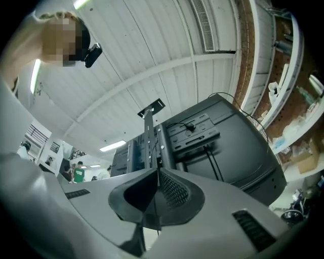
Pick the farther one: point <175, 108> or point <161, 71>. point <175, 108>
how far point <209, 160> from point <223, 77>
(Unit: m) 2.29
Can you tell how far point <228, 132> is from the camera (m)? 0.30
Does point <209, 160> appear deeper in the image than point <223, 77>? No
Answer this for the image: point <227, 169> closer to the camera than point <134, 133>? Yes
